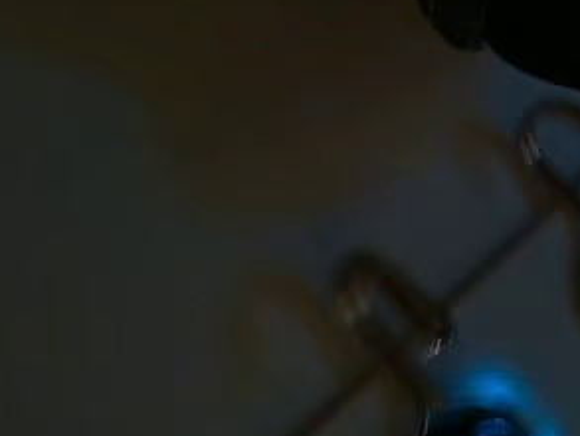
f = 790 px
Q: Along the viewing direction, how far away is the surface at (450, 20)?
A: 9 cm
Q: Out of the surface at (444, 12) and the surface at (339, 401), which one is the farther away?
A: The surface at (339, 401)
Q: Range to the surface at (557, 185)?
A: 14 cm
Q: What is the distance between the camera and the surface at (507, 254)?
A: 13 cm
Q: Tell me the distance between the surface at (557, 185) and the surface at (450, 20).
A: 6 cm
